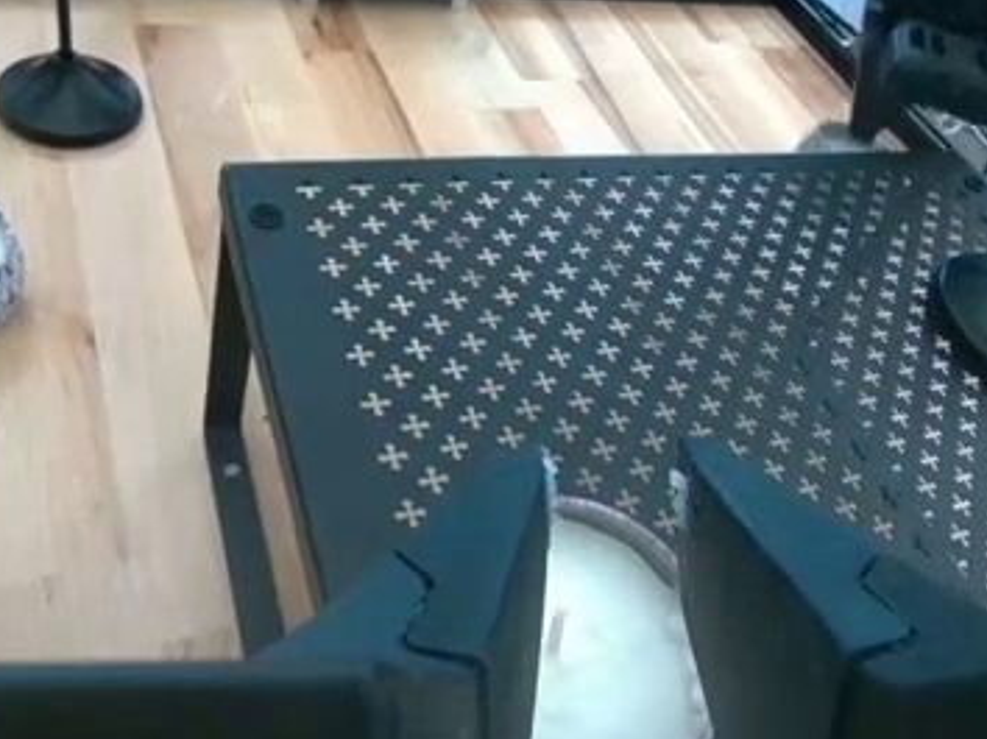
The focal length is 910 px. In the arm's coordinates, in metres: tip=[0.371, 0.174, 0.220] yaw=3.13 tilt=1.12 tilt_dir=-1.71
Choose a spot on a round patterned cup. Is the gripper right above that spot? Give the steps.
Round patterned cup: at (611, 653)
Spot straight below the gripper: below the picture
Error right in the picture ≈ 0.023 m
Error up in the picture ≈ 0.009 m
Picture right, in the arm's axes = (cos(yaw), sin(yaw)) = (cos(3.13), sin(3.13)) = (-1.000, 0.012)
Picture up, in the arm's axes = (-sin(yaw), cos(yaw)) = (-0.012, -1.000)
Move = error right × picture right + error up × picture up = 0.023 × (-1.000, 0.012) + 0.009 × (-0.012, -1.000) = (-0.023, -0.009) m
New position = tip + move = (0.371, 0.174) + (-0.023, -0.009) = (0.348, 0.165) m
Distance to move = √((-0.023)² + (-0.009)²) = 0.025 m
Lined up (within 0.02 m)? 0.025 ≥ 0.02, so no
